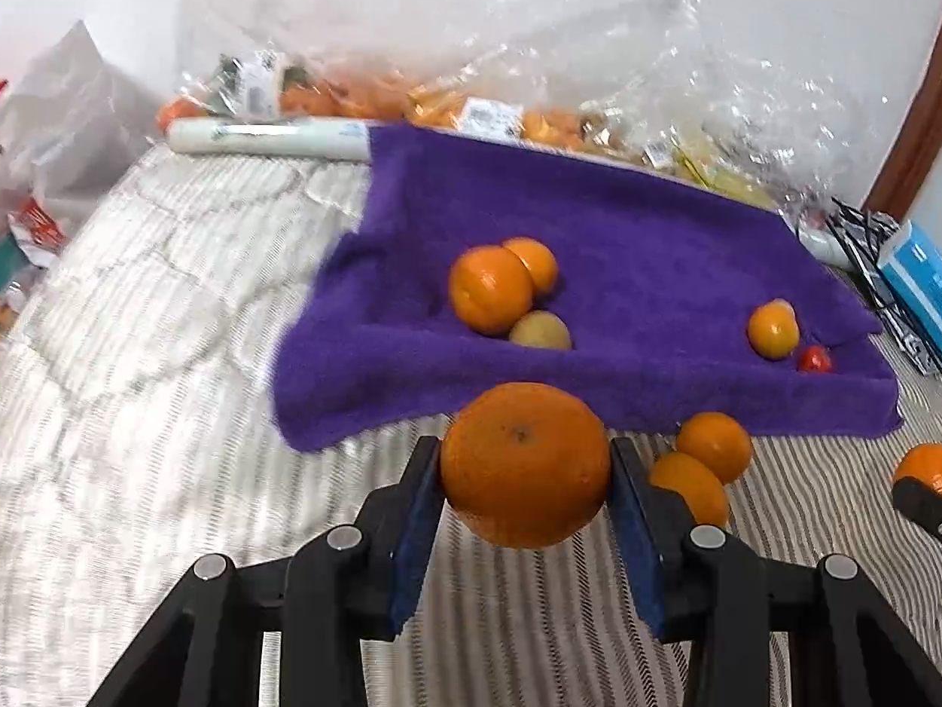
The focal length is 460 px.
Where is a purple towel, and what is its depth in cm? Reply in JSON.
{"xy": [630, 231], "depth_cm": 33.6}
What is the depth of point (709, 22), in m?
0.408
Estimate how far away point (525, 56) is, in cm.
37.6
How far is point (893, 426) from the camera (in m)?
0.256
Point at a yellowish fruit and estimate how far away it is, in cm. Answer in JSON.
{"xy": [541, 329], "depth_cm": 20.7}
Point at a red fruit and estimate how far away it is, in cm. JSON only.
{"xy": [815, 359], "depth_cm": 25.6}
